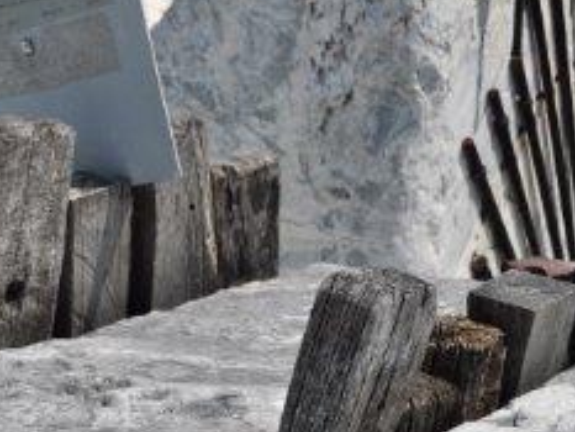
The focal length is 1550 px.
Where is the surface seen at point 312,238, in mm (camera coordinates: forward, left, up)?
(4077, -63, -58)

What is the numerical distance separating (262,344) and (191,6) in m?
2.55

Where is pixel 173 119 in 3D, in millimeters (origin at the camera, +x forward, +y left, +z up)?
(2066, 151, 128)

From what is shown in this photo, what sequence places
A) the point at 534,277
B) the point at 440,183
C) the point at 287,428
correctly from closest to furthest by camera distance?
the point at 287,428 < the point at 534,277 < the point at 440,183

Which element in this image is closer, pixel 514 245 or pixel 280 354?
pixel 280 354

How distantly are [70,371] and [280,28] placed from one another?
2.52m

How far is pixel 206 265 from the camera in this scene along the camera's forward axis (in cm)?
218

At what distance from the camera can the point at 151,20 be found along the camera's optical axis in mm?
4687

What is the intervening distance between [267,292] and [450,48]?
188 cm

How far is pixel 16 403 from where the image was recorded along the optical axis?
1.62 meters

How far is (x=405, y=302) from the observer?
1.46 meters

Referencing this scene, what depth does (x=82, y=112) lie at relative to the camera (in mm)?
2066

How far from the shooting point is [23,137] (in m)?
1.82

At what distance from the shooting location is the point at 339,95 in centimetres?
406

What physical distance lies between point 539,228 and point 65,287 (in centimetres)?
264

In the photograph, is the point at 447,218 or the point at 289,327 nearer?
the point at 289,327

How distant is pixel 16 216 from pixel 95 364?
21 cm

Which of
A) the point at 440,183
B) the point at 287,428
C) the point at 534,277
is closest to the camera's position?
the point at 287,428

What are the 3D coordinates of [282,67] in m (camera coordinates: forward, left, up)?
(4.15, 0.01, 0.39)

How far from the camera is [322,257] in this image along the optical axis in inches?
161

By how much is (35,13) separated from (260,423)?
73cm

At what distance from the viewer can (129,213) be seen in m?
2.03

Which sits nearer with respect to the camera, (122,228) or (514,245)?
(122,228)
